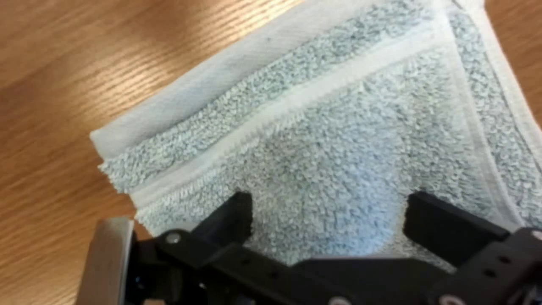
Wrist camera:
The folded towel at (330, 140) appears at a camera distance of 14.6 centimetres.
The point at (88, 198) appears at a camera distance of 16.0 centimetres.
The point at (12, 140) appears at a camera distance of 15.9 centimetres.
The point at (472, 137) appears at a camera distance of 14.4 centimetres.
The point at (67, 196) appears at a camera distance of 16.1 centimetres.
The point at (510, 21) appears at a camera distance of 14.7 centimetres.
